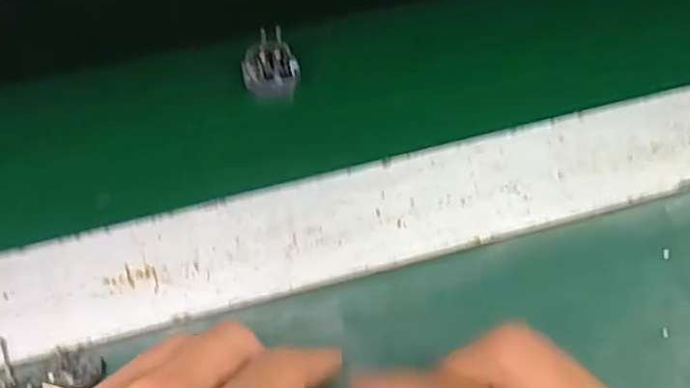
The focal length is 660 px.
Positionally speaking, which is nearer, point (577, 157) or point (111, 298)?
point (111, 298)

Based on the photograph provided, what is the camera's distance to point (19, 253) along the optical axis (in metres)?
0.282

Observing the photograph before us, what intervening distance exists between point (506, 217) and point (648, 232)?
65 mm

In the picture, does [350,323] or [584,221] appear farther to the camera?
[584,221]

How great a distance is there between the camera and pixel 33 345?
0.267 m

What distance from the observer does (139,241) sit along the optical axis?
290 millimetres

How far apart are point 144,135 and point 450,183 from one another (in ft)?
1.706

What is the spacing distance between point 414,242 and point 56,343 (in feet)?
0.536

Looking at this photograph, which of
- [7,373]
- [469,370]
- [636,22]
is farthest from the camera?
[636,22]

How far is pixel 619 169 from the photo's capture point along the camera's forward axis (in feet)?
1.096

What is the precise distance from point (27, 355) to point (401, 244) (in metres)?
0.170

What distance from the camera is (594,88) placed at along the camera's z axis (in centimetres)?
49.7

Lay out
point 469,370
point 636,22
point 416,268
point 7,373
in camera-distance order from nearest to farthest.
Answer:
1. point 469,370
2. point 7,373
3. point 416,268
4. point 636,22

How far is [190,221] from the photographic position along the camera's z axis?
297 mm

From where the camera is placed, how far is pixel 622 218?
325 mm

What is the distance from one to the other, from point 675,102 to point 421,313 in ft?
0.561

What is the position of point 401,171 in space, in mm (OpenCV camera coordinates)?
(26, -11, 320)

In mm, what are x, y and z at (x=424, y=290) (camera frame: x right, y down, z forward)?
(34, 43, 302)

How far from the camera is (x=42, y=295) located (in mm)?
276

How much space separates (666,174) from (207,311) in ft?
0.743

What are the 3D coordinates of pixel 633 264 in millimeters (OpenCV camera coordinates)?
(128, 32, 316)

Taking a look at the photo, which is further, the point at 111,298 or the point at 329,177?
the point at 329,177

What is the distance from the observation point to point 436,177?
0.321 metres
